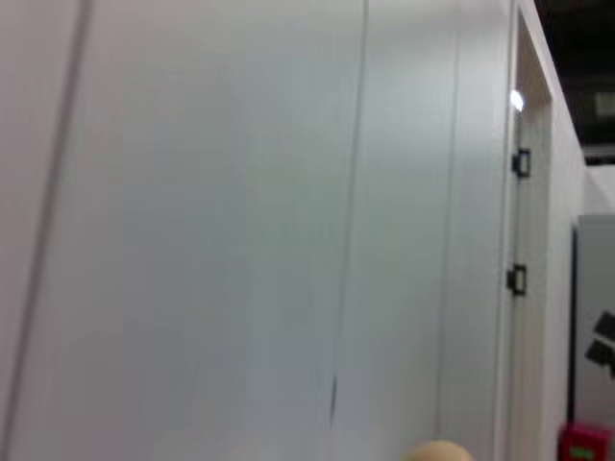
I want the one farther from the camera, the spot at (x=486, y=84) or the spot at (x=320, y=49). The farther one is the spot at (x=486, y=84).
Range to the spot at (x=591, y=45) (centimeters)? Close to 206.0 centimetres.
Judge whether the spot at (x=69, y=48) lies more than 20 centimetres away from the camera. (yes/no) Yes
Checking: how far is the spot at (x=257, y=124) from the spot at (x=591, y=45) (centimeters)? That's roughly 205.8 centimetres.
